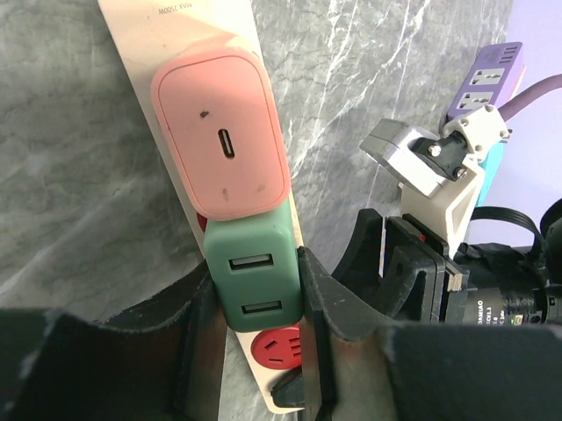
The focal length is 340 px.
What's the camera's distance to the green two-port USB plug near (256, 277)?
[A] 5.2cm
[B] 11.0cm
[B] 11.0cm
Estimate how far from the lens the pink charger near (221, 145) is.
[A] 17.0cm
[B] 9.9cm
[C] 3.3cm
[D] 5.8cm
[B] 9.9cm
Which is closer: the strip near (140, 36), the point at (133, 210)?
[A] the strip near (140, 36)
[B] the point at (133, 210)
[A] the strip near (140, 36)
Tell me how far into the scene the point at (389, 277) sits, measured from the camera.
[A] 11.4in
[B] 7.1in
[B] 7.1in
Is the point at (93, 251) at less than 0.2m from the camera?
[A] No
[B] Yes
[B] Yes
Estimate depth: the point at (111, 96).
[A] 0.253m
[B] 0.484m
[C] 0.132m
[C] 0.132m
